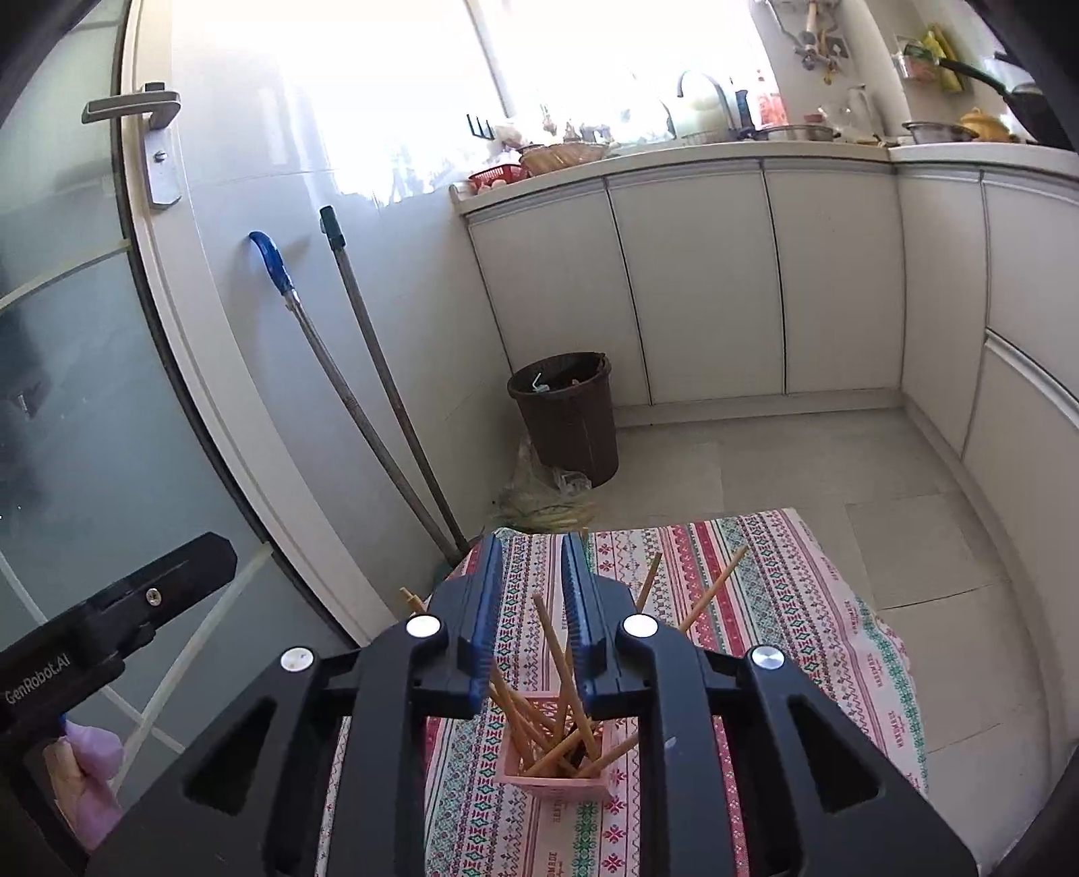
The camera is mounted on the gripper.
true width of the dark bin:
21.0 centimeters
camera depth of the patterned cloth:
35.2 centimeters
